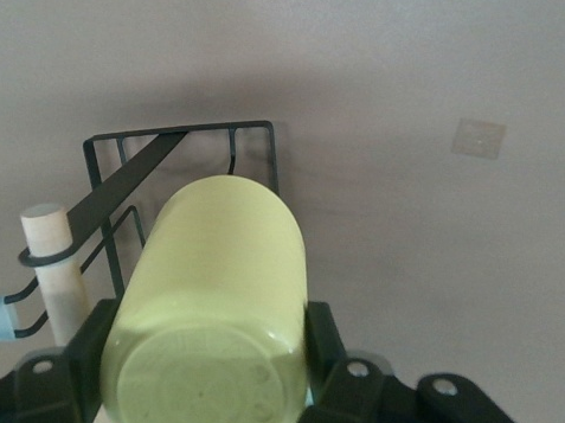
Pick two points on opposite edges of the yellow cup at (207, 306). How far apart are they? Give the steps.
Real span ≈ 5.3 cm
Edge pixels: (120, 306), (303, 306)
Span in the image = 303 - 120 = 183 px
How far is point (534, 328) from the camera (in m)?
0.326
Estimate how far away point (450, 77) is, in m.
0.285
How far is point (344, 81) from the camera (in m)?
0.294
